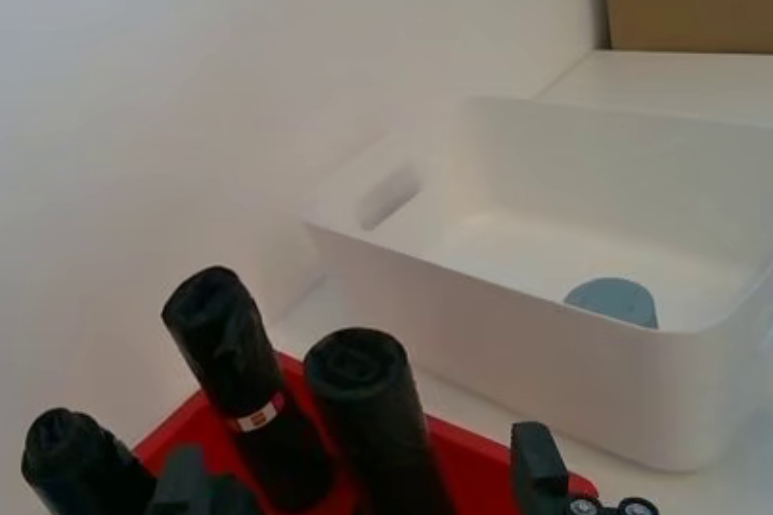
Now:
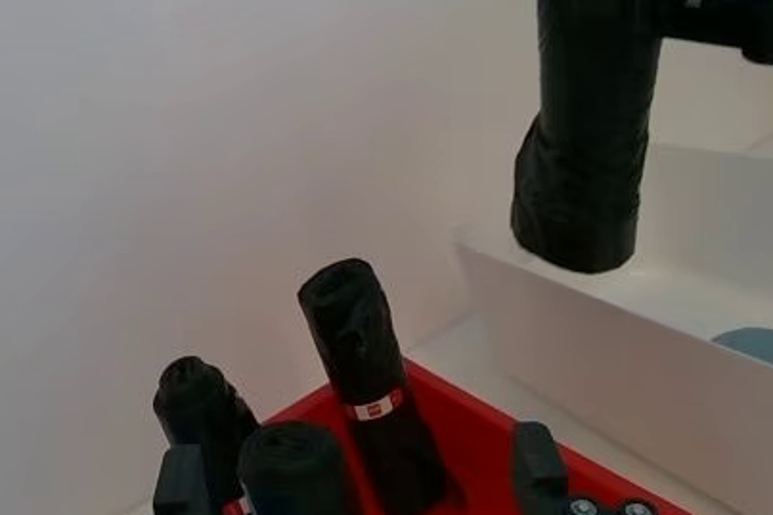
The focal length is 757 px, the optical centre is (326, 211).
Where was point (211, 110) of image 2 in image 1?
[26, 114]
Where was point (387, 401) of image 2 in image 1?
[270, 407]
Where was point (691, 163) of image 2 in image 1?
[517, 115]
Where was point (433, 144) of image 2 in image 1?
[268, 118]
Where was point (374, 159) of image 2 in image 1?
[210, 143]
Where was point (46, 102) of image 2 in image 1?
out of view
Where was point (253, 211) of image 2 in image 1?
[89, 217]
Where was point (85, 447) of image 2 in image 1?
out of view
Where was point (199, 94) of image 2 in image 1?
[10, 98]
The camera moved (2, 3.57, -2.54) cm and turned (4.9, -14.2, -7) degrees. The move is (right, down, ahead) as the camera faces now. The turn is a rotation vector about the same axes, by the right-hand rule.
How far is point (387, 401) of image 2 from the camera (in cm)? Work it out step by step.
Same point in image 1: (270, 407)
Lens distortion: small
Without the rotation = (270, 407) rotated by (-4.9, 14.2, 7) degrees = (431, 483)
Parallax in y = 483 - 401 = 82 px
Pixels from centre = 483 - 211 = 272 px
Depth = (focal length * move down - pixels from centre * move ahead) / parallax = (757 * 3.57 - 272 * (-2.54)) / 82 = (2702.49 - (-690.88)) / 82 = 3393.37 / 82 = 41.4 cm
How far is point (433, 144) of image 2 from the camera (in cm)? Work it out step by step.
Same point in image 1: (268, 118)
Lens distortion: small
Without the rotation = (268, 118) rotated by (-4.9, 14.2, 7) degrees = (464, 188)
Parallax in y = 188 - 144 = 44 px
Pixels from centre = 188 - 211 = -23 px
Depth = (focal length * move down - pixels from centre * move ahead) / parallax = (757 * 3.57 - (-23) * (-2.54)) / 44 = (2702.49 - 58.42) / 44 = 2644.07 / 44 = 60.1 cm
